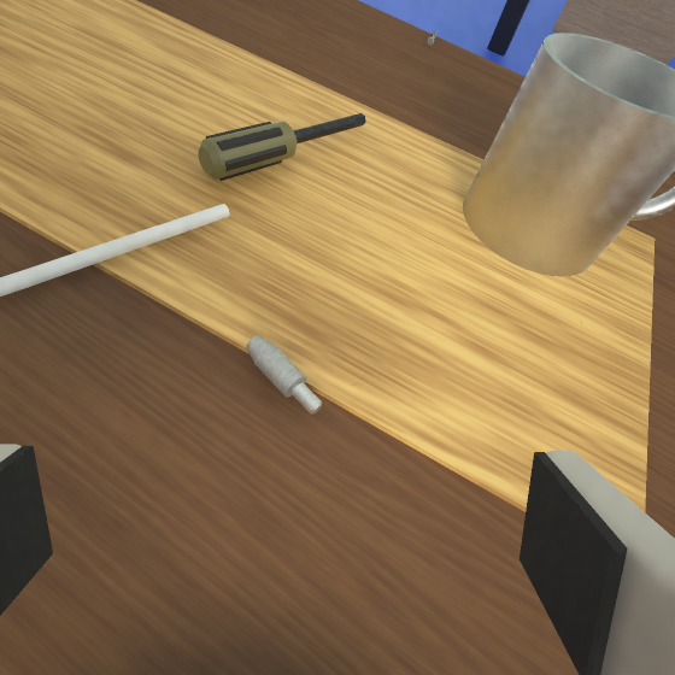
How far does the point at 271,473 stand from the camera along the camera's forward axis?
0.142 meters

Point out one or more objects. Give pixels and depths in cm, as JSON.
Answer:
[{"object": "screwdriver", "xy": [262, 145], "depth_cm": 22.0}, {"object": "mug", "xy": [576, 156], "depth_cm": 18.6}, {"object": "plug", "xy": [282, 373], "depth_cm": 15.1}]

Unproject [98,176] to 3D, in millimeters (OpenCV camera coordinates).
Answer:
(-109, -74, 206)

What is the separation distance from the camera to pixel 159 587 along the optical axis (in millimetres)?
118

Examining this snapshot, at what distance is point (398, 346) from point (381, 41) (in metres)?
0.333

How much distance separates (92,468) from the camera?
132 millimetres

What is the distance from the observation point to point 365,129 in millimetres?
284

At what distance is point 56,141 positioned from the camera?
8.45 inches

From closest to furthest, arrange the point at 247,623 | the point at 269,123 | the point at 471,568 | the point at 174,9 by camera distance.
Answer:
1. the point at 247,623
2. the point at 471,568
3. the point at 269,123
4. the point at 174,9

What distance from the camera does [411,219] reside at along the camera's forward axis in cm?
23.5

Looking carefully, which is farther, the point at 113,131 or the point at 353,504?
the point at 113,131

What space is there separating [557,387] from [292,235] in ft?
0.435

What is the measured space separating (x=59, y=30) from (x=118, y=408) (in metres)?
0.273

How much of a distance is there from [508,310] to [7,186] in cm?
22.5

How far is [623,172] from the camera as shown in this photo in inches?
7.26

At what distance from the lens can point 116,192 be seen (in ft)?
0.663

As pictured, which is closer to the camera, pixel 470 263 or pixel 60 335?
pixel 60 335

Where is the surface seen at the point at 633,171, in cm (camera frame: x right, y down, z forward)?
(12.1, -6.8, 18.4)
